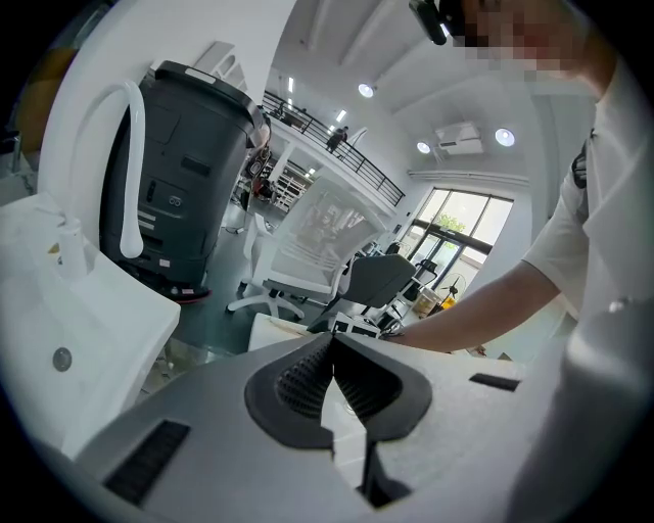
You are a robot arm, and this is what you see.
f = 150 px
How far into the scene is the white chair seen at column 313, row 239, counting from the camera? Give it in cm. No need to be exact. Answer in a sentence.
The white chair seen at column 313, row 239 appears at a camera distance of 68 cm.
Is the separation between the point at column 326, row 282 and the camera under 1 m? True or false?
True.
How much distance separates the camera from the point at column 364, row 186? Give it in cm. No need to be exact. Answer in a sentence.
In camera coordinates, the point at column 364, row 186 has a depth of 534 cm.
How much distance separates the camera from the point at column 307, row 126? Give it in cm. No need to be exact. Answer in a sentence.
From the lens, the point at column 307, row 126 is about 410 cm away.
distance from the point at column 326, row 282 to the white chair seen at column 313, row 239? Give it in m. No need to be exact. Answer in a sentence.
distance from the point at column 326, row 282 to the white chair seen at column 313, row 239 is roughly 0.27 m
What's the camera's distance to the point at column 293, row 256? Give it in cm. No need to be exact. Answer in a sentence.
The distance between the lens and the point at column 293, row 256 is 69 cm.
